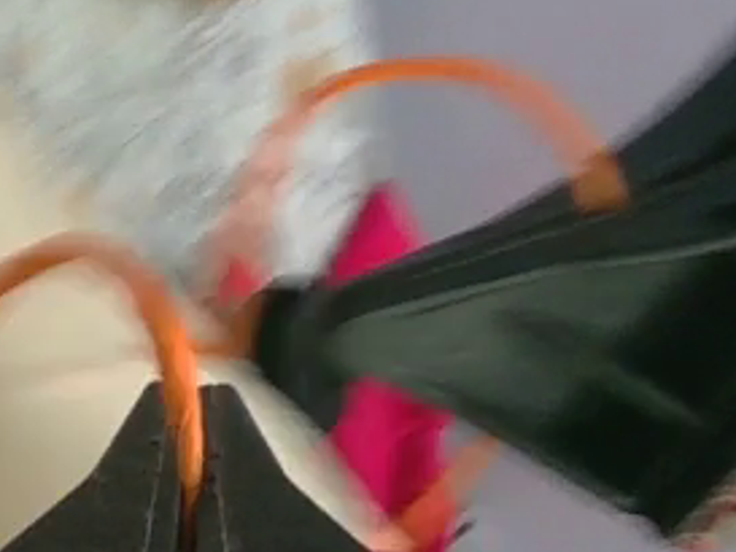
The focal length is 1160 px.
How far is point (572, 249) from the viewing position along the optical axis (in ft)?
0.727

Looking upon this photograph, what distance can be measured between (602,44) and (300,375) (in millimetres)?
429

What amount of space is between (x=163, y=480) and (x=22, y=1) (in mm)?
521

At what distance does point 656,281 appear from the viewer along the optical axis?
230mm

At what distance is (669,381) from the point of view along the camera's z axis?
242 mm

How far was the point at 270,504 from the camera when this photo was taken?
9.9 centimetres

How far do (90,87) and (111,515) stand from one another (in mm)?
550

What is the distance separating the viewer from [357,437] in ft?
2.462

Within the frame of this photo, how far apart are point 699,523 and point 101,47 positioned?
1.540 feet

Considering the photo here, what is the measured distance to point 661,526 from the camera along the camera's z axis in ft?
0.799

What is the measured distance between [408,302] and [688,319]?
60mm

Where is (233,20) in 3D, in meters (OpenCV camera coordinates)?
(-0.088, -0.164, 0.736)

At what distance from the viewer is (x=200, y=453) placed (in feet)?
0.372

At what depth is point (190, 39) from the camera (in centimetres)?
69.6

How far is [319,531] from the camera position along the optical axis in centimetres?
9.3

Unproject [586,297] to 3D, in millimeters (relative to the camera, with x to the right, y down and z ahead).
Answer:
(40, 4, 227)

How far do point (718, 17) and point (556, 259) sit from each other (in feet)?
2.248

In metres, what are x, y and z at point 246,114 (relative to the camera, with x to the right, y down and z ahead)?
(-0.081, -0.105, 0.746)
